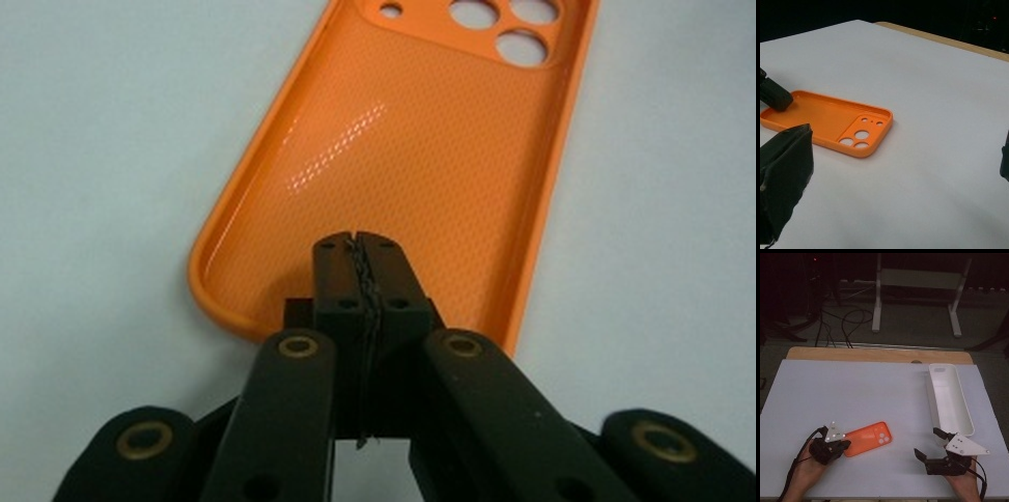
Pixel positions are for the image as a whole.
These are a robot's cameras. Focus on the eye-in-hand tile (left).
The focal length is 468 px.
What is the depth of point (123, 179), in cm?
12.9
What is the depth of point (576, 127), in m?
0.14
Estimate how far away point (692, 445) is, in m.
0.05
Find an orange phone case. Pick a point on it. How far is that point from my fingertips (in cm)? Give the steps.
Where the fingertips would meet: at (349, 289), depth: about 11.4 cm
Orange phone case: at (411, 160), depth: about 13.0 cm
Ahead = object depth - fingertip depth = 13.0 - 11.4 = 1.6 cm
Right of the fingertips: about 1.9 cm
Down from the fingertips: about -3.5 cm
Distance = sqrt(ahead^2 + right^2 + down^2) = sqrt(1.6^2 + 1.9^2 + (-3.5)^2) = 4.3 cm
